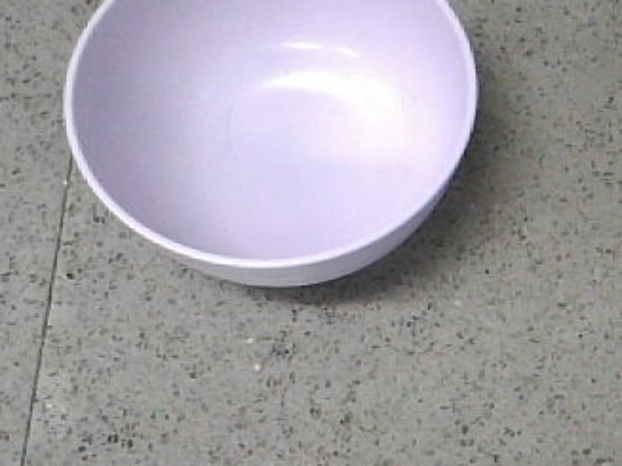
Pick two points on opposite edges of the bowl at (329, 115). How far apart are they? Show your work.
Actual size ≈ 13.0 cm
Edge pixels: (65, 115), (474, 115)
Size in pixels = 474 - 65 = 409 px
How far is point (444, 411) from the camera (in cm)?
32.9
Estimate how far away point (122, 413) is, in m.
0.326
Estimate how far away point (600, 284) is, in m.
0.348
